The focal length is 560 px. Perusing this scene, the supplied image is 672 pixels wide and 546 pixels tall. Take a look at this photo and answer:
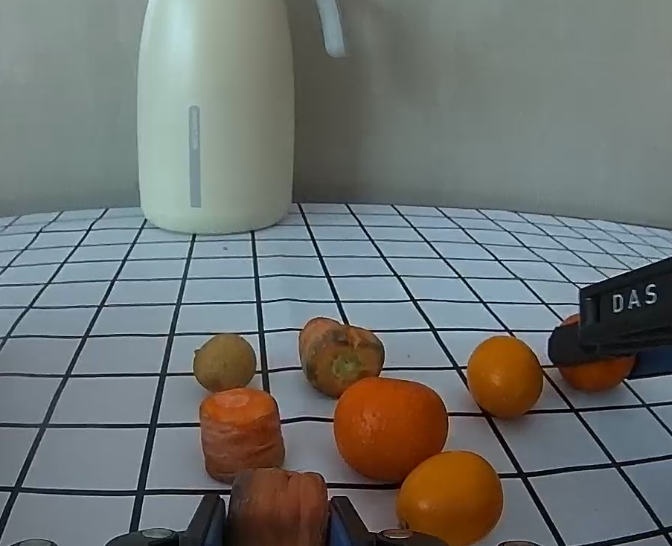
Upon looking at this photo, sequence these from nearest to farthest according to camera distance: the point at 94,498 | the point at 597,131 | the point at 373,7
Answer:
the point at 94,498 < the point at 373,7 < the point at 597,131

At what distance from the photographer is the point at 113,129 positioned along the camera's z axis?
53.1cm

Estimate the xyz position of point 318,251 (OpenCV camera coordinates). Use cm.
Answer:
(-1.3, -1.6, 42.1)

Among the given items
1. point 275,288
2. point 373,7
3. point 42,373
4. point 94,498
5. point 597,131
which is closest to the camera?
point 94,498

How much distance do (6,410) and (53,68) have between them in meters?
0.428

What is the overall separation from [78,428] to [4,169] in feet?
1.455

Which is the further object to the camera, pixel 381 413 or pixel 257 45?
pixel 257 45

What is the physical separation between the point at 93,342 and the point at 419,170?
41.9 centimetres

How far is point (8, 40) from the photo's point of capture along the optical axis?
478 mm

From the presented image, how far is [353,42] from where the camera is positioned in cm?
54.4

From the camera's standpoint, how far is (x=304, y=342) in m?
0.235

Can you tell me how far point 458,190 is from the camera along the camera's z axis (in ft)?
2.004

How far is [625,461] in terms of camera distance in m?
0.207

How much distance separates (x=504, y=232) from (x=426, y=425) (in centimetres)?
37.3

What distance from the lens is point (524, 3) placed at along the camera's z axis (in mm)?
551

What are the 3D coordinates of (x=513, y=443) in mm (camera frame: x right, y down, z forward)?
(75, 68, 215)

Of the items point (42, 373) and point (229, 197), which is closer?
point (42, 373)

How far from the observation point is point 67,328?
0.284 meters

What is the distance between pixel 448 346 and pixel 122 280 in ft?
0.700

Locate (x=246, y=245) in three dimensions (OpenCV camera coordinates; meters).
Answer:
(-0.068, -0.022, 0.427)

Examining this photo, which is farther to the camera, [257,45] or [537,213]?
[537,213]

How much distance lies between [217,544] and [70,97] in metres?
0.531

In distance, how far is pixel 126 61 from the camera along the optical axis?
512mm
